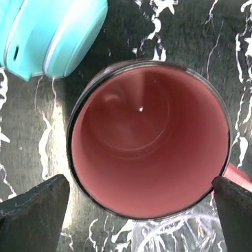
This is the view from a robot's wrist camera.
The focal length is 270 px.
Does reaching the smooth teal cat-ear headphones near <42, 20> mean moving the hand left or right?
For the smooth teal cat-ear headphones near <42, 20>, it's left.
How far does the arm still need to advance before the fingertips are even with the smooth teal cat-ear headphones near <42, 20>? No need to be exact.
Around 7 cm to go.
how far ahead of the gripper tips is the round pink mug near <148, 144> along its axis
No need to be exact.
Close to 8 cm.
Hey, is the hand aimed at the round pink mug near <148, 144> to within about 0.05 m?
no
